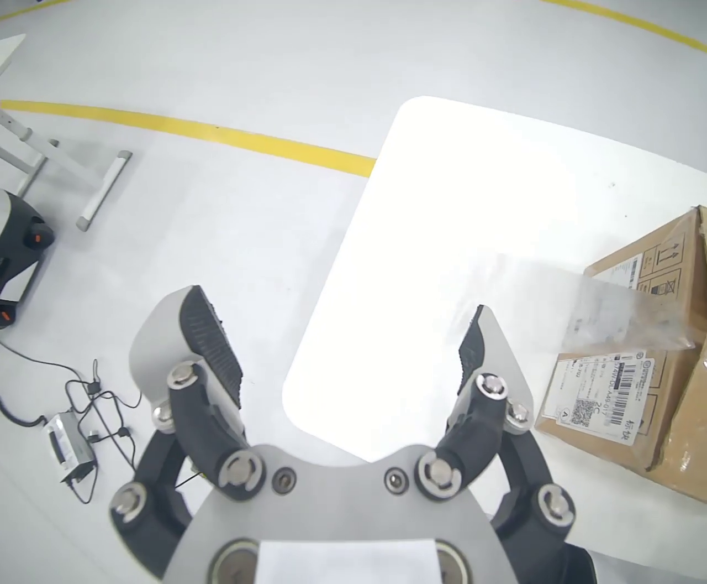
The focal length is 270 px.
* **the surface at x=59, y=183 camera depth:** 135.9 cm
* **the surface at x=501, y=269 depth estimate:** 36.4 cm
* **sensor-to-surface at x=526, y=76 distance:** 117.0 cm
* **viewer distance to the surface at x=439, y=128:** 43.4 cm
